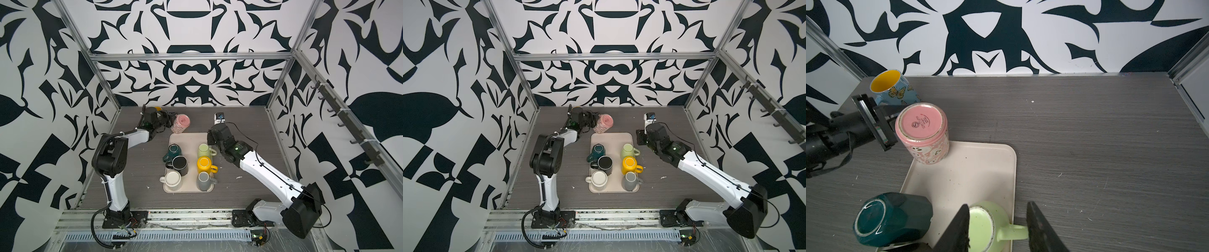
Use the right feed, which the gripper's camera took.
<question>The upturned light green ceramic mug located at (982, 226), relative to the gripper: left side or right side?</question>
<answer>It's left for the upturned light green ceramic mug located at (982, 226).</answer>
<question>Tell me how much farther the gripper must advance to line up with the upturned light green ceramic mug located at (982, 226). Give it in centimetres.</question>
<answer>5.9cm.</answer>
